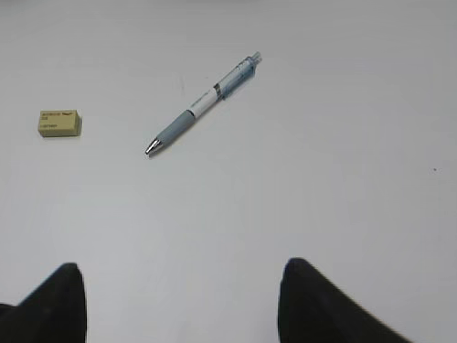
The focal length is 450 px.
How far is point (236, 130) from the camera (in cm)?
38.5
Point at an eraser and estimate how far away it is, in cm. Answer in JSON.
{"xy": [57, 123], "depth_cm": 38.6}
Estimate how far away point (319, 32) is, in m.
0.429
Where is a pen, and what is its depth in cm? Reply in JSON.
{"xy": [244, 71], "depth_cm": 40.4}
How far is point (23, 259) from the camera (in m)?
0.344
